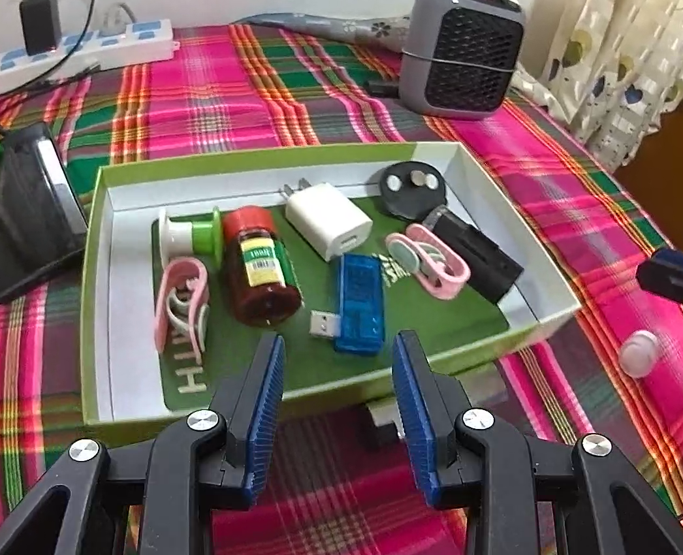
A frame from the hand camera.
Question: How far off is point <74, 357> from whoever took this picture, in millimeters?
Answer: 161 mm

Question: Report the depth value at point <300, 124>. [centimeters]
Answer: 30.6 cm

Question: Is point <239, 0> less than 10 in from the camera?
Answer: No

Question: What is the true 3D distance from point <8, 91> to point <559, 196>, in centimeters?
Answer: 55.9 cm

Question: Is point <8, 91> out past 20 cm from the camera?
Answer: Yes

